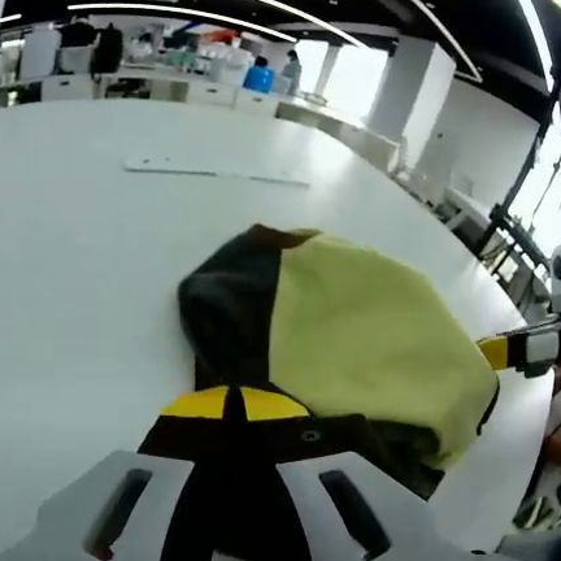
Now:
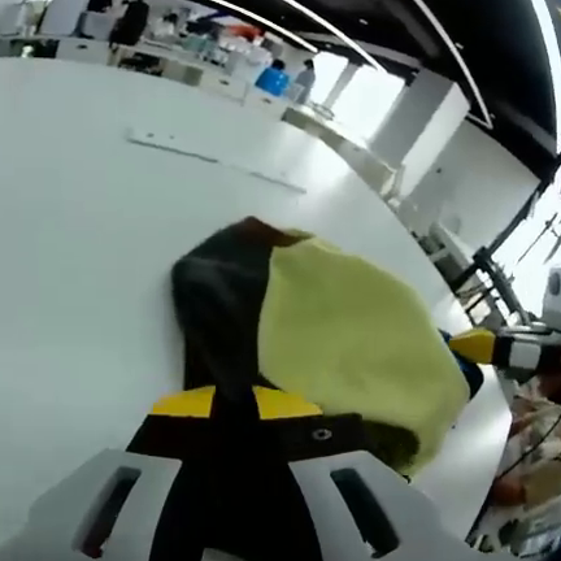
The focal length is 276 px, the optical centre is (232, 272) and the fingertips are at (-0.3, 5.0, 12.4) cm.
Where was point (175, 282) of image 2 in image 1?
[182, 299]
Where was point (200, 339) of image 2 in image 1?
[200, 352]
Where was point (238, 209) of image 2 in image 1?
[244, 217]
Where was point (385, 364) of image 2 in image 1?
[398, 358]
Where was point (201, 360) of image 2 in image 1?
[205, 371]
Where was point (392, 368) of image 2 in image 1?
[406, 362]
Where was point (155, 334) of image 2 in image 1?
[164, 350]
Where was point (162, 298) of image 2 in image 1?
[171, 316]
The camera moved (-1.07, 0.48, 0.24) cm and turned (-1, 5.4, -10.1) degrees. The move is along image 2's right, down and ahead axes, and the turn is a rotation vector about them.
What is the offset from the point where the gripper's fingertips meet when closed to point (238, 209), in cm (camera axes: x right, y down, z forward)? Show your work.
In image 1: (244, 217)
Lens distortion: small
Without the rotation = (244, 217) rotated by (1, -5.4, 10.1) degrees = (228, 213)
Parallax in x = 228 - 238 = -10 px
Pixels from centre = 228 - 232 = -4 px
Depth = (focal length · move right - pixels from centre · move ahead) / parallax = (276 · (-1.07) - (-4) · 0.24) / (-10) = (-295.32 - (-0.96)) / (-10) = -294.36 / (-10) = 29.4 cm
Right of the camera ≈ 0.6 cm
Down from the camera ≈ -6.9 cm
Offset = (right, down, depth) - fingertips = (0.6, -6.9, 29.4) - (-0.3, 5.0, 12.4) = (0.9, -11.9, 17.0) cm
Between the fingers? no
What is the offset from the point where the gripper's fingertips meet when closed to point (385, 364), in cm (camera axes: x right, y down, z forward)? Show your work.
In image 1: (398, 358)
Lens distortion: too large to triangulate
Depth ≈ 14.2 cm
Right of the camera ≈ 9.2 cm
Down from the camera ≈ 5.5 cm
Offset = (right, down, depth) - fingertips = (9.2, 5.5, 14.2) - (-0.3, 5.0, 12.4) = (9.5, 0.5, 1.8) cm
Between the fingers? no
